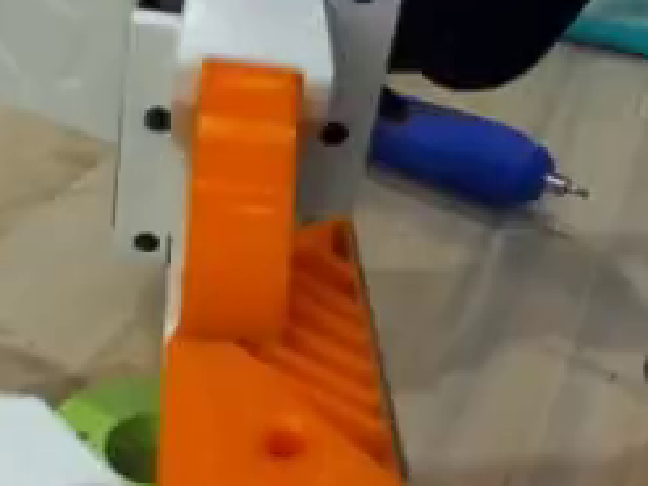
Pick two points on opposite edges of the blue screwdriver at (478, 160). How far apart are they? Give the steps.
True size ≈ 4.7 cm
Edges: (466, 200), (492, 120)
Size in pixels = √((492 − 466)² + (200 − 120)²) = 84 px
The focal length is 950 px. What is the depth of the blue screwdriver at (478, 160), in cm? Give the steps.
Distance from the camera = focal length × true size ÷ size in pixels = 950 × 4.7 ÷ 84 = 53.2 cm
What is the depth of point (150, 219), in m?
0.21
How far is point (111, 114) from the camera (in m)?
0.23
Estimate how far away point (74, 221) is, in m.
0.49
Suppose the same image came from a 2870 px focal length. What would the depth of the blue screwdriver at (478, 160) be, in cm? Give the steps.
Distance from the camera = focal length × true size ÷ size in pixels = 2870 × 4.7 ÷ 84 = 160.6 cm
